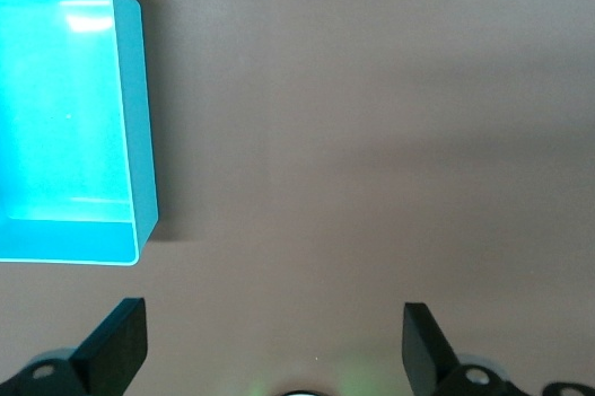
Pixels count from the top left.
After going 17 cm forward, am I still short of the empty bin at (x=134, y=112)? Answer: yes
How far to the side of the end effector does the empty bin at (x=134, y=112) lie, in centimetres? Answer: 19.2 cm left
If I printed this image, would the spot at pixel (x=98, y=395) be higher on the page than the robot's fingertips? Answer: no
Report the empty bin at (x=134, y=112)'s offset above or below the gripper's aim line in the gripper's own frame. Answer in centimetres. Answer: 9.0 cm up
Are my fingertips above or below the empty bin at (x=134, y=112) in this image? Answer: below
